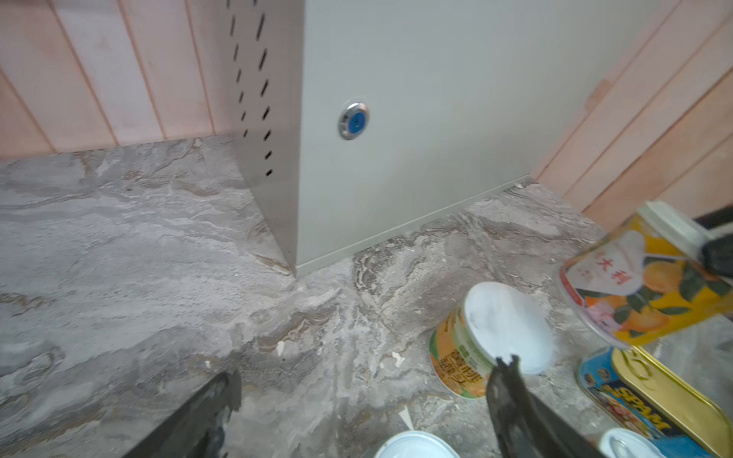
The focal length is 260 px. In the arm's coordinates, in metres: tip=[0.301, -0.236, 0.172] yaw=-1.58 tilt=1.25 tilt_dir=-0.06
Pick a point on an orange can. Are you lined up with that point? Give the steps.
Orange can: pixel (637, 287)
Going straight down, the gripper lands at: (322, 452)
Error right in the image ≈ 0.169 m
Error up in the image ≈ 0.057 m
Image right, in the arm's axes = (cos(yaw), sin(yaw)) = (cos(-1.58), sin(-1.58)) = (-0.009, -1.000)
Image up, in the arm's axes = (-sin(yaw), cos(yaw)) = (1.000, -0.009)
Move = error right × image right + error up × image up = 0.169 × (-0.009, -1.000) + 0.057 × (1.000, -0.009) = (0.055, -0.170) m
Goal = tip + move = (0.301, -0.236) + (0.055, -0.170) = (0.356, -0.406) m
Distance to move = √(0.055² + (-0.170)²) = 0.179 m
Lined up (within 0.02 m)? 0.179 ≥ 0.02, so no
